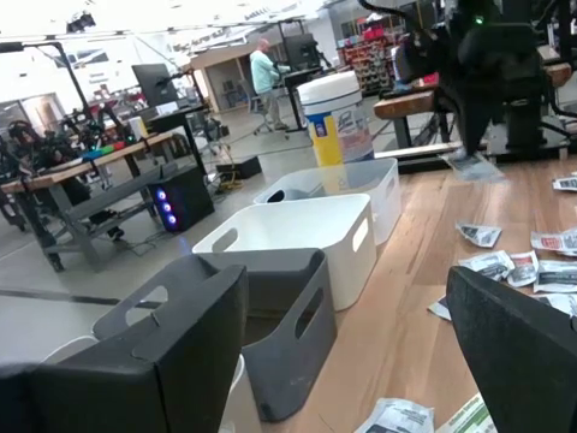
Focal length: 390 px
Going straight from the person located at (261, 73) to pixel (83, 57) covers 2.18 metres.
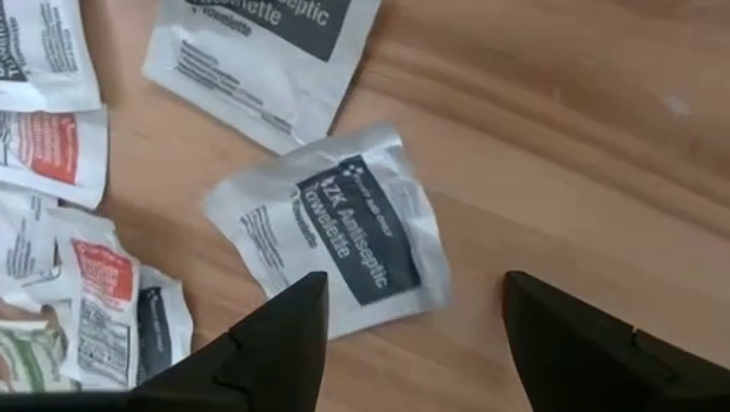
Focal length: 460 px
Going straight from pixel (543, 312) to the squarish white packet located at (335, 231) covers 0.05 metres.
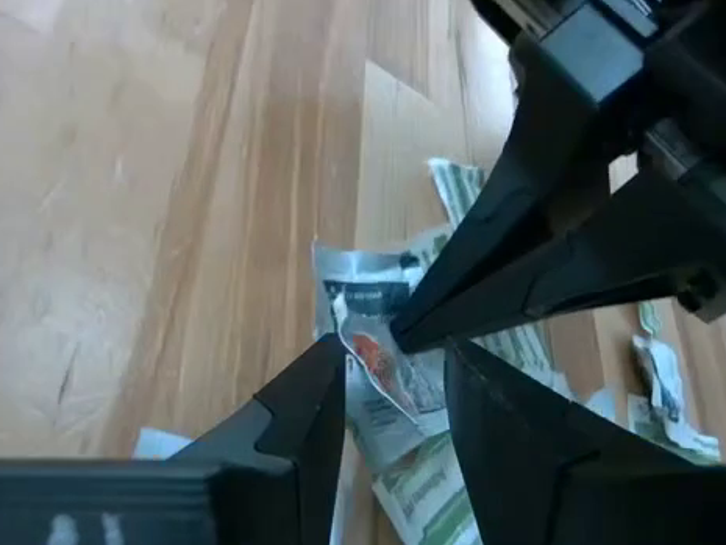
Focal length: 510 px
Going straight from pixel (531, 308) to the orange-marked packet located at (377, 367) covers 0.04 metres.
